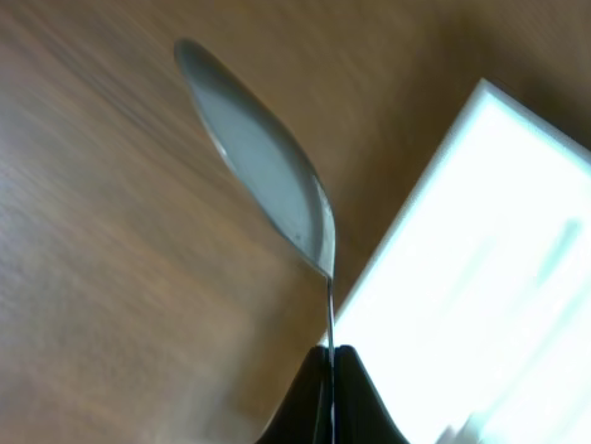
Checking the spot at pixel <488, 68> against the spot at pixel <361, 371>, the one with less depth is the spot at pixel <361, 371>.
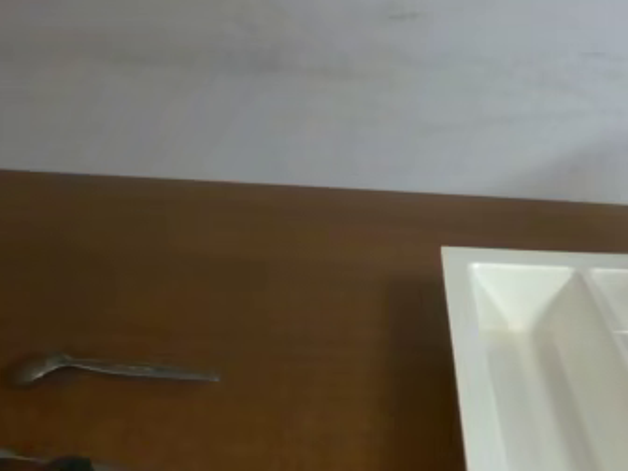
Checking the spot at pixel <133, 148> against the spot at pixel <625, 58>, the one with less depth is the spot at pixel <625, 58>.
